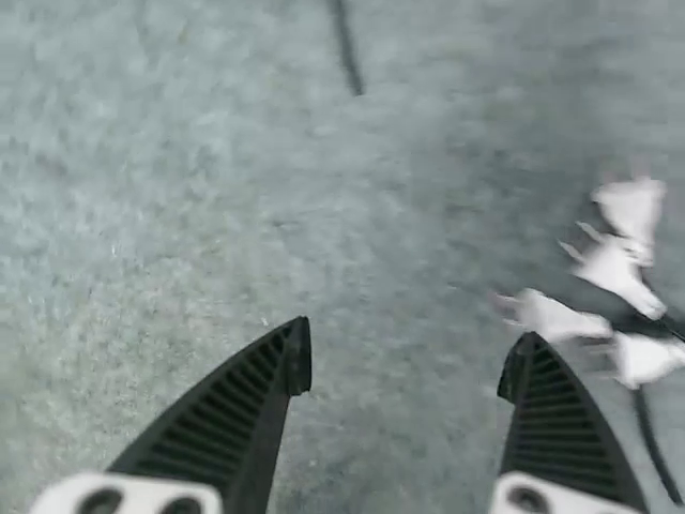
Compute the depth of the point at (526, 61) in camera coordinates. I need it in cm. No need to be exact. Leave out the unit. 22
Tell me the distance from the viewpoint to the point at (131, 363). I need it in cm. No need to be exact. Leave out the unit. 23
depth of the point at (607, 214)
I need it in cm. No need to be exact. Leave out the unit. 23
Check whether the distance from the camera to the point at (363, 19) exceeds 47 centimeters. No
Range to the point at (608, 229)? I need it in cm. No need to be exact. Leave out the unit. 23
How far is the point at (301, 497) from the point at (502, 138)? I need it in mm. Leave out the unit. 196
